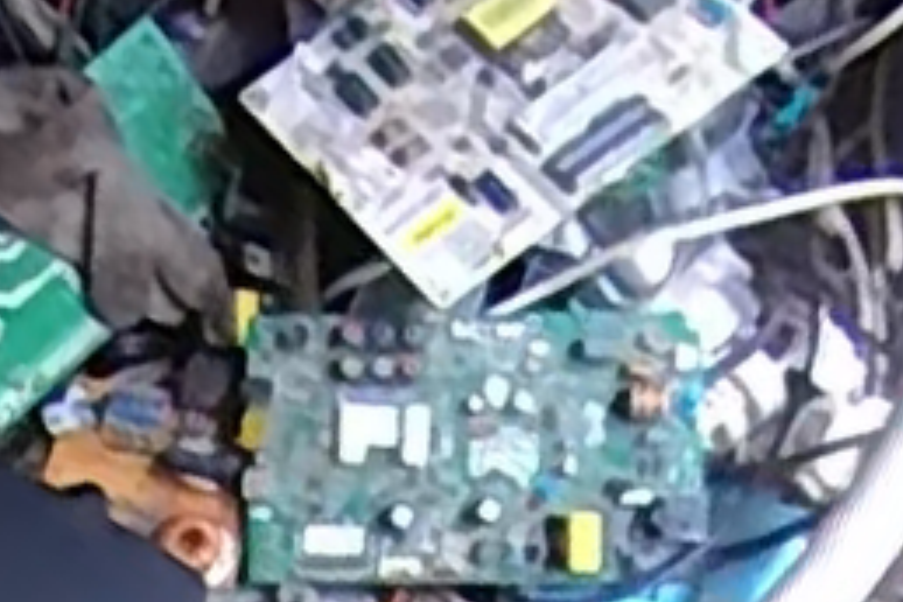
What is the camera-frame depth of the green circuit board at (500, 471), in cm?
93.7
